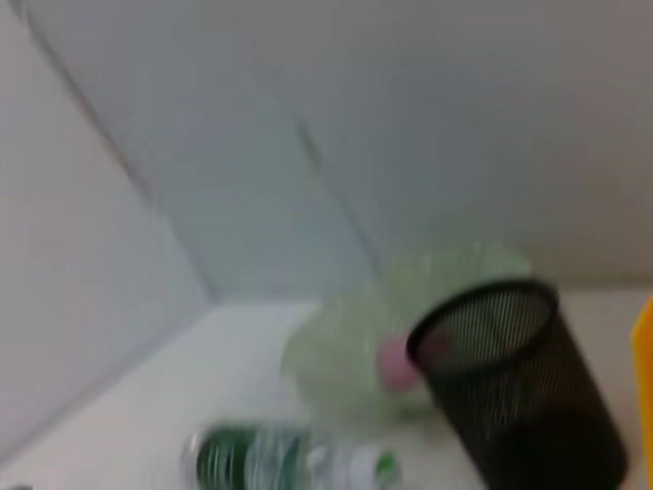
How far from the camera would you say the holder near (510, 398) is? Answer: 29.2 centimeters.
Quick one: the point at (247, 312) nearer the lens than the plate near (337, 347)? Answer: No.
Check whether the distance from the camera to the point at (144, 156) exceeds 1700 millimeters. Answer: No.
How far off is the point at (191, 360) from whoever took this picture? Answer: 80.1 centimeters.
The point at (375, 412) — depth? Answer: 46.1 centimeters.
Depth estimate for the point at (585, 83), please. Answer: 41.7 centimeters.
